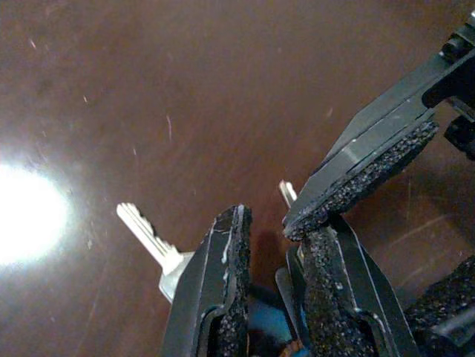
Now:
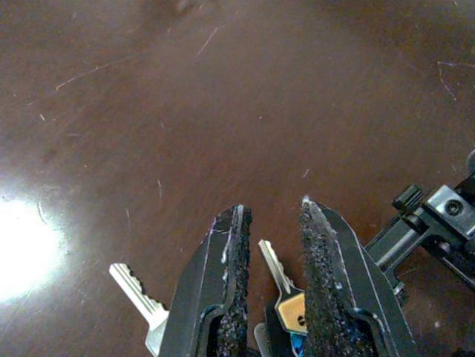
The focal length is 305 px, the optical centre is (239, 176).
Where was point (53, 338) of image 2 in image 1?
[60, 280]
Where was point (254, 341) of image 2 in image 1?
[275, 285]
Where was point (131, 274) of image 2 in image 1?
[141, 215]
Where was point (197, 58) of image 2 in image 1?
out of view
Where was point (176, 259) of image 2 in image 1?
[189, 200]
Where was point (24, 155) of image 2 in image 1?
[15, 86]
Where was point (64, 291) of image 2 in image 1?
[68, 232]
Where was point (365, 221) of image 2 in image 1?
hidden
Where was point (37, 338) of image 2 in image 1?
[43, 280]
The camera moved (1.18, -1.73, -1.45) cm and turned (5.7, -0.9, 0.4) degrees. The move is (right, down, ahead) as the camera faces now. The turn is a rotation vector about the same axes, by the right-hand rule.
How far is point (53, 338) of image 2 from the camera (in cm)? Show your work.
In image 1: (60, 280)
Lens distortion: small
With the camera's turn undone = (60, 280) rotated by (-5.7, 0.9, -0.4) degrees = (60, 315)
Disparity in y = 315 − 338 = -23 px
Pixels from centre = 315 − 176 = 139 px
Depth = (focal length × move down − pixels from centre × move ahead) / disparity = (305 × (-1.73) − 139 × (-1.45)) / (-23) = (-527.65 − (-201.55)) / (-23) = -326.1 / (-23) = 14.2 cm
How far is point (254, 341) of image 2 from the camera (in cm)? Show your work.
In image 1: (275, 285)
Lens distortion: small
With the camera's turn undone = (275, 285) rotated by (-5.7, 0.9, -0.4) degrees = (282, 321)
Disparity in x = 282 − 254 = 28 px
Pixels from centre = 282 − 239 = 43 px
Depth = (focal length × move right − pixels from centre × move ahead) / disparity = (305 × 1.18 − 43 × (-1.45)) / 28 = (359.9 − (-62.35)) / 28 = 422.25 / 28 = 15.1 cm
